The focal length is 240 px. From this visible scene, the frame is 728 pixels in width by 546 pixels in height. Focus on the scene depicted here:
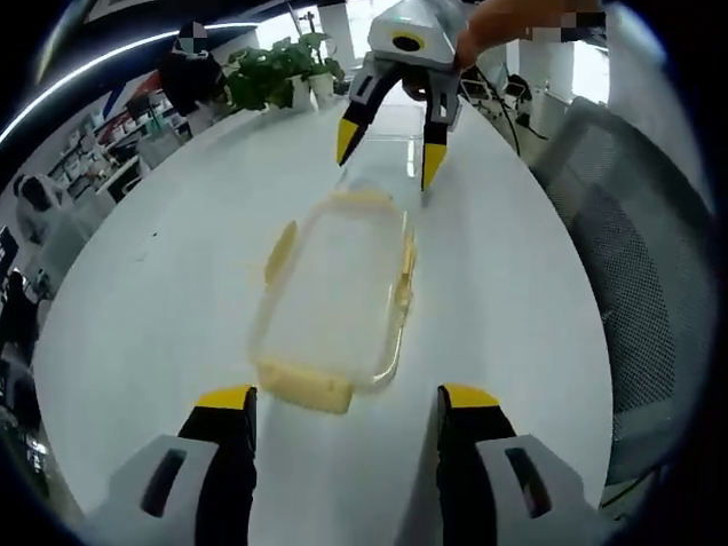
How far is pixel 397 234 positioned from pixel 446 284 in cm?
6.9

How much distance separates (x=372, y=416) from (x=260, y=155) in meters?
0.488

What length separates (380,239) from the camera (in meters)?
0.223

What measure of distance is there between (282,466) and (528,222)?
1.042ft

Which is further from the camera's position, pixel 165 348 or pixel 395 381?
pixel 165 348

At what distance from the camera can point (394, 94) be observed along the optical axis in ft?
2.225

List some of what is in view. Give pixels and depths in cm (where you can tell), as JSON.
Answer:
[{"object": "white table", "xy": [169, 295], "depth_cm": 21.4}, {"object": "grey mesh chair", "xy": [639, 284]}, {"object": "clear plastic container", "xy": [330, 301]}]

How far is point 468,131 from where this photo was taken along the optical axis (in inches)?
15.83

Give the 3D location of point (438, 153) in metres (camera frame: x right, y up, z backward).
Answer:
(0.071, 0.113, -0.203)

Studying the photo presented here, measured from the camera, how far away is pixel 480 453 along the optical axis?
0.054m

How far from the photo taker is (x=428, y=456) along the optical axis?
112 millimetres

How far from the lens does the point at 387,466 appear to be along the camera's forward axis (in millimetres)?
111

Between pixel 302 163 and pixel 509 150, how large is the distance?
369 mm

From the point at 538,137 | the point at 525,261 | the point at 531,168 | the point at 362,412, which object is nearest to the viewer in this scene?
the point at 362,412

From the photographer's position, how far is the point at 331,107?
24.41 inches

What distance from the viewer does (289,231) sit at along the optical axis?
0.247 meters

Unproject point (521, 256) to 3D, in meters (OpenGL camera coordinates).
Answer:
(0.149, 0.015, -0.195)

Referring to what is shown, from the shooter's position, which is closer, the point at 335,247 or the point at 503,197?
the point at 335,247
